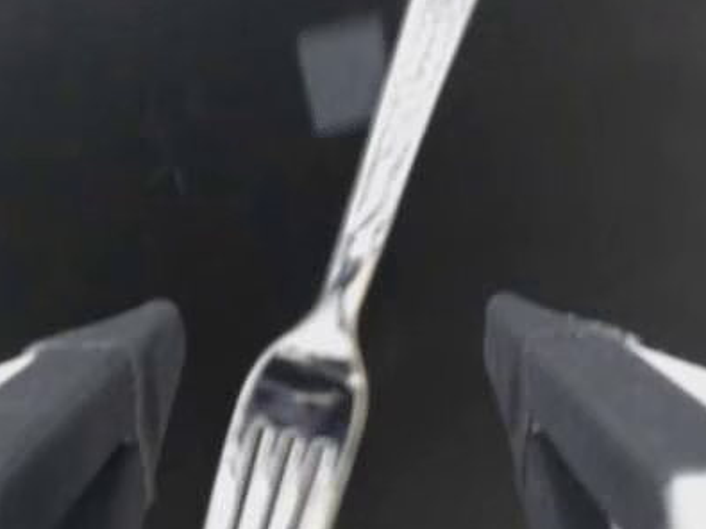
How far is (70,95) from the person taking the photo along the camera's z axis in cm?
24.2

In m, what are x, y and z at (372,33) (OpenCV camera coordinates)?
(0.004, -0.050, 0.248)

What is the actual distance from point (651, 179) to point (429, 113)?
52 mm

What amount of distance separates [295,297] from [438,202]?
3.8 cm

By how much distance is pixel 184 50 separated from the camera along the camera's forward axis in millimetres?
244

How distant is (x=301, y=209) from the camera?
0.812 feet

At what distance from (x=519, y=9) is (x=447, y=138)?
0.107 ft

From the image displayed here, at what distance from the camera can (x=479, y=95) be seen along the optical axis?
25.1 centimetres

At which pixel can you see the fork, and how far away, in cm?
(329,369), 24.9 cm

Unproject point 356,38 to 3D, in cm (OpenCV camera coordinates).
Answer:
(0.1, -4.9, 24.8)

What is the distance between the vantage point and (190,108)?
0.803ft

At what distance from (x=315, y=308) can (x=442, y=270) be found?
0.095 ft

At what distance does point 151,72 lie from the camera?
0.244 metres

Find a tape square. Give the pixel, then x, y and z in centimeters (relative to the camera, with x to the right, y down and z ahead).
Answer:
(342,74), at (-0.2, -4.1, 24.8)

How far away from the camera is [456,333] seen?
0.252 m

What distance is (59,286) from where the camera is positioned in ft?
0.798
